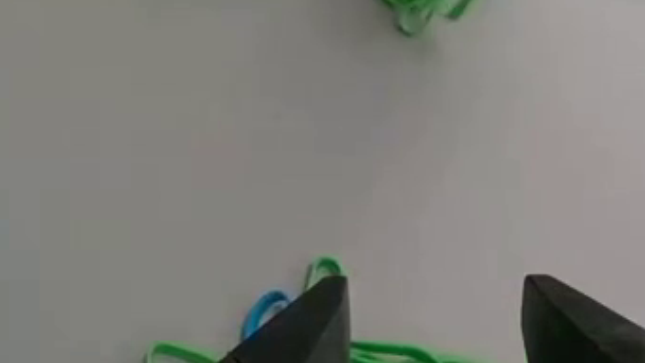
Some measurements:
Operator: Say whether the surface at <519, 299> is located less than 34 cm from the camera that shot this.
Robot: yes
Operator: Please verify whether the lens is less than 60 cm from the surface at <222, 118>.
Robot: yes
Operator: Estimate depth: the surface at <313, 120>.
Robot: 30.1 cm
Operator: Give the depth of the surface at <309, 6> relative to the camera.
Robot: 35.4 cm
